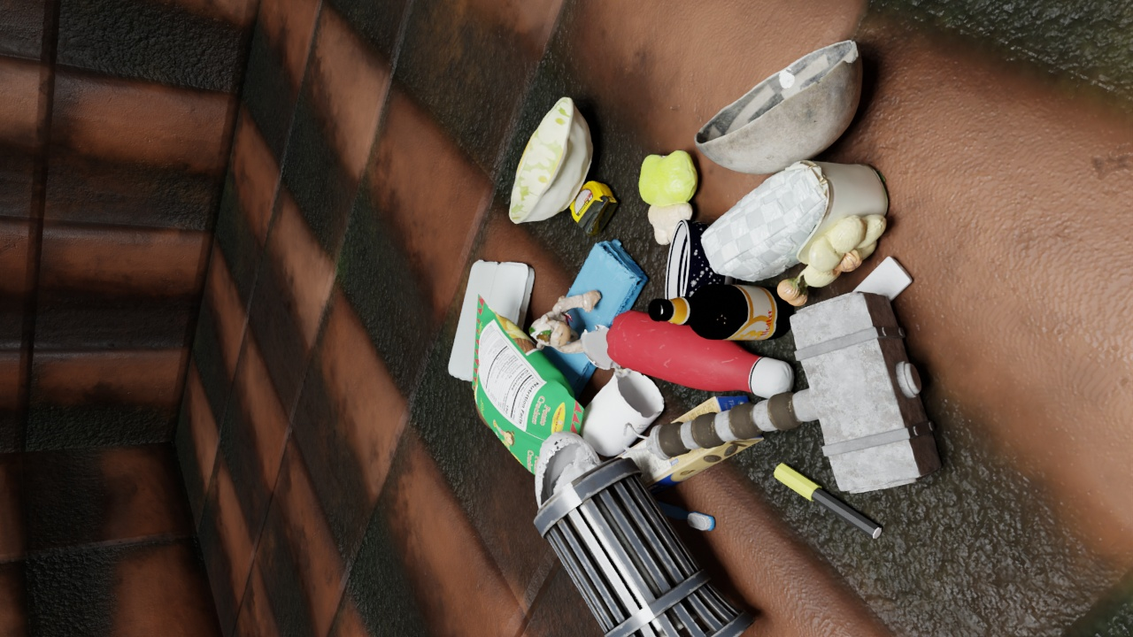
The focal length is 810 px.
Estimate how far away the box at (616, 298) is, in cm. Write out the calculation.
Edges: (626, 251), (560, 371)
Real size ≈ 19.1 cm
Size in the image = √((626 − 560)² + (371 − 251)²) = 137 px
Depth = focal length × real size / size in the image = 810 × 19.1 / 137 = 112.9 cm
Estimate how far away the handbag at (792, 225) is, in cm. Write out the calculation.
Edges: (712, 269), (876, 169)
Real size ≈ 19.4 cm
Size in the image = √((876 − 712)² + (269 − 169)²) = 192 px
Depth = focal length × real size / size in the image = 810 × 19.4 / 192 = 81.8 cm
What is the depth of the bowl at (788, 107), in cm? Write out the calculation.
Edges: (698, 150), (859, 53)
Real size ≈ 18.9 cm
Size in the image = √((859 − 698)² + (150 − 53)²) = 188 px
Depth = focal length × real size / size in the image = 810 × 18.9 / 188 = 81.4 cm
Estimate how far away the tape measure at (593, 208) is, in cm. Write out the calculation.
Edges: (608, 186), (579, 226)
Real size ≈ 7.0 cm
Size in the image = √((608 − 579)² + (226 − 186)²) = 49 px
Depth = focal length × real size / size in the image = 810 × 7.0 / 49 = 115.7 cm
